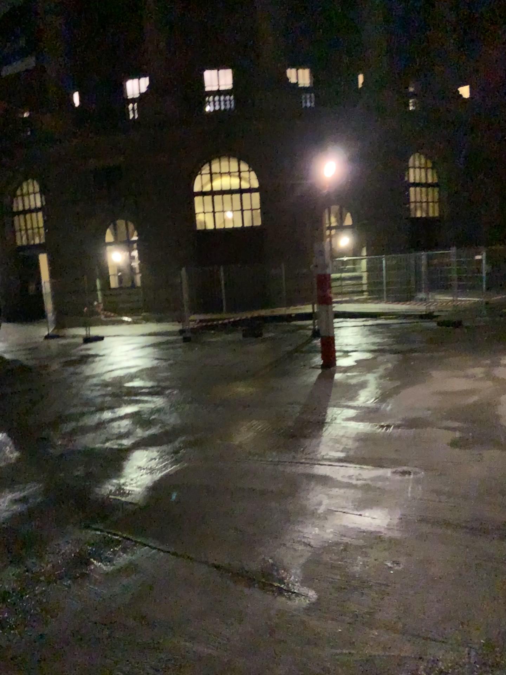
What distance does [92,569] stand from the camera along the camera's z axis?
285 cm

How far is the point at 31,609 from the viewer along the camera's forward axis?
2523 mm

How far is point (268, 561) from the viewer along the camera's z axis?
283 centimetres

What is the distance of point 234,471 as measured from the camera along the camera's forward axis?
4.22m

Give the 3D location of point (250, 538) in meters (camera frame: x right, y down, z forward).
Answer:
(-0.01, 1.15, 3.10)

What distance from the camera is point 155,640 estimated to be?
7.40 ft

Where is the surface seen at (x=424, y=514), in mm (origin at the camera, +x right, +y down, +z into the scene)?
(1012, 1080, 3299)

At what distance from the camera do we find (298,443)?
487 cm

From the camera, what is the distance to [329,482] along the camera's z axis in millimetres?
3887

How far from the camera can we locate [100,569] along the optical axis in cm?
284

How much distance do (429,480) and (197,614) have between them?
2021 millimetres

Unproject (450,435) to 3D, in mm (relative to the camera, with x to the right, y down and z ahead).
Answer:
(1675, 884, 4738)

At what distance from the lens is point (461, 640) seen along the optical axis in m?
2.15

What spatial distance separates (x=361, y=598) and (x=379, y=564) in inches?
12.5
